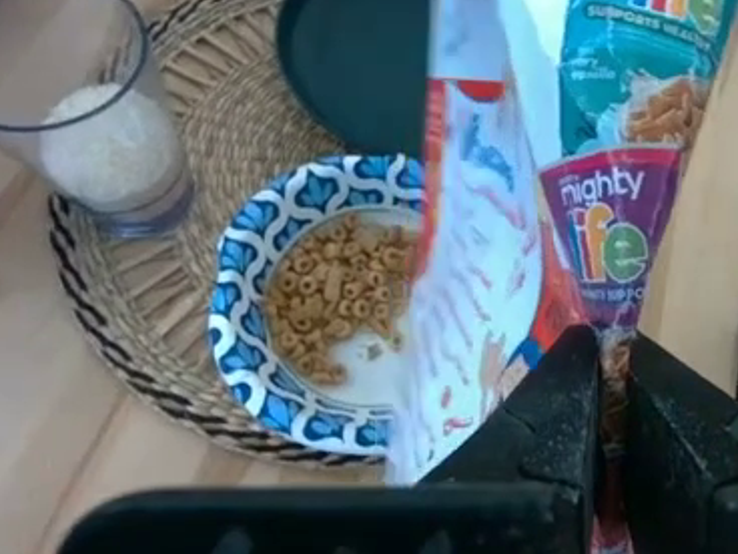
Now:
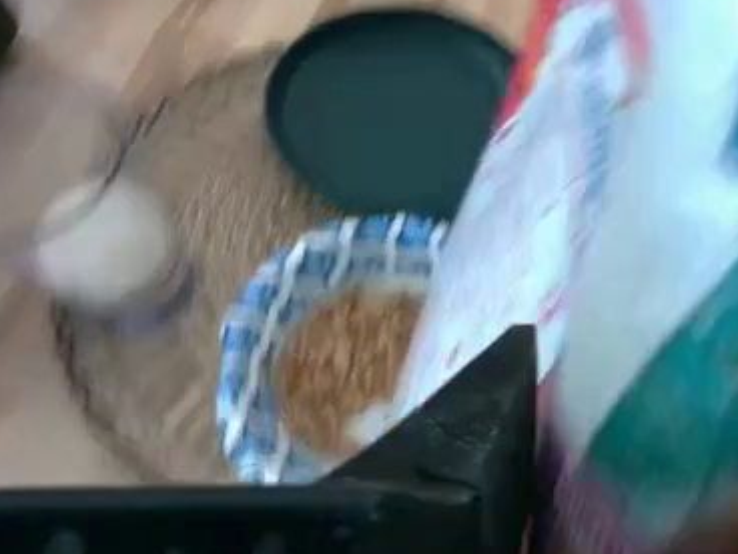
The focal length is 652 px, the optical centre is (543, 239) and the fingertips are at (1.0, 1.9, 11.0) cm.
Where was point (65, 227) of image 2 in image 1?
[83, 123]
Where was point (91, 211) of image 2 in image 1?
[110, 111]
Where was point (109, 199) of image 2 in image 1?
[124, 100]
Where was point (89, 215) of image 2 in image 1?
[107, 114]
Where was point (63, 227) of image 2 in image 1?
[82, 123]
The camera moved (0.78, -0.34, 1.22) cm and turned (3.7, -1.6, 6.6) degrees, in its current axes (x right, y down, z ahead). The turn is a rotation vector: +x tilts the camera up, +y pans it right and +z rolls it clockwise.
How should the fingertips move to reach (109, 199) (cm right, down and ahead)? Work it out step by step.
Match in image 1: (124, 100)
Lens distortion: small
With the camera's turn undone = (124, 100) rotated by (-3.7, 1.6, -6.6) degrees = (143, 192)
Shift in x = 143 - 109 = 34 px
Pixels from centre = 143 - 543 = -400 px
Depth = (focal length · move right - pixels from centre · move ahead) / shift = (652 · 0.78 - (-400) · 1.22) / 34 = (508.56 - (-488)) / 34 = 996.56 / 34 = 29.3 cm
Right of the camera ≈ -19.8 cm
Down from the camera ≈ -1.8 cm
From the fingertips = (right, down, depth) - fingertips = (-19.8, -1.8, 29.3) - (1.0, 1.9, 11.0) = (-20.8, -3.7, 18.3) cm
Between the fingers? no
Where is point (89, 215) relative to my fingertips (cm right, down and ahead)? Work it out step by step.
Match in image 1: (107, 114)
Lens distortion: small
With the camera's turn undone = (107, 114) rotated by (-3.7, 1.6, -6.6) degrees = (127, 207)
Shift in x = 127 - 89 = 38 px
Pixels from centre = 127 - 543 = -416 px
Depth = (focal length · move right - pixels from centre · move ahead) / shift = (652 · 0.78 - (-416) · 1.22) / 38 = (508.56 - (-507.52)) / 38 = 1016.08 / 38 = 26.7 cm
Right of the camera ≈ -18.8 cm
Down from the camera ≈ -1.0 cm
From the fingertips = (right, down, depth) - fingertips = (-18.8, -1.0, 26.7) - (1.0, 1.9, 11.0) = (-19.8, -2.9, 15.7) cm
Between the fingers? no
